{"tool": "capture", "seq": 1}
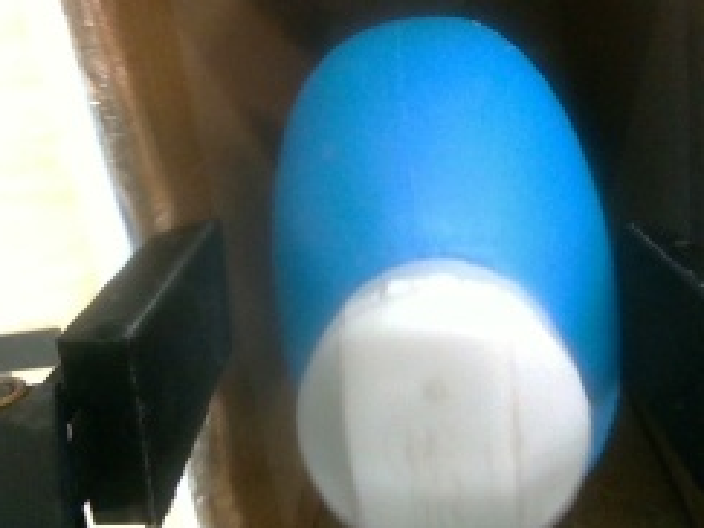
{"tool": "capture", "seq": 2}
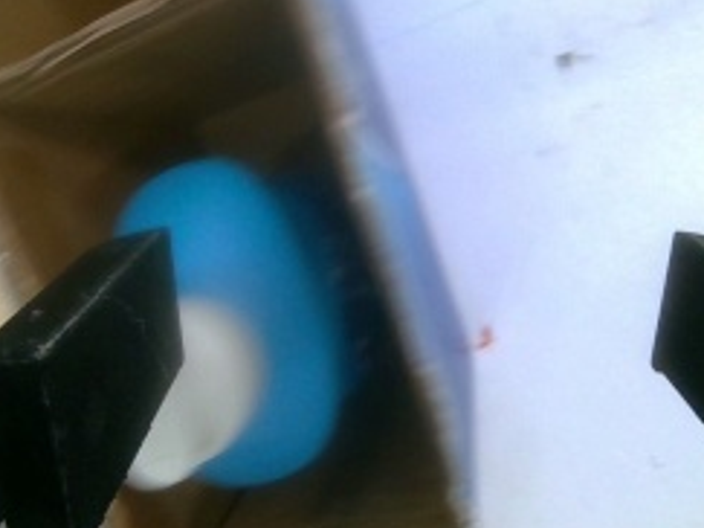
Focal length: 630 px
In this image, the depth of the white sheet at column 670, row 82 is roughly 0.278 meters.
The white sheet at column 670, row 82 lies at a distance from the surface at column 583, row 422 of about 0.164 meters.
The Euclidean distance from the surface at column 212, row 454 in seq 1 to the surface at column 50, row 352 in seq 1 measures 0.267 meters.
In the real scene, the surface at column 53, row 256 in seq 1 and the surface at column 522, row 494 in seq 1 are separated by 0.305 meters, point to point.
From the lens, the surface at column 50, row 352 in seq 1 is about 0.332 meters away.
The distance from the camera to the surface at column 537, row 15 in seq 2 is 0.282 meters.
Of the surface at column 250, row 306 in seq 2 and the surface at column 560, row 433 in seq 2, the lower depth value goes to the surface at column 250, row 306 in seq 2.
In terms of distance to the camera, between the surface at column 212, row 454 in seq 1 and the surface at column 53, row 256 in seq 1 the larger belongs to the surface at column 53, row 256 in seq 1.
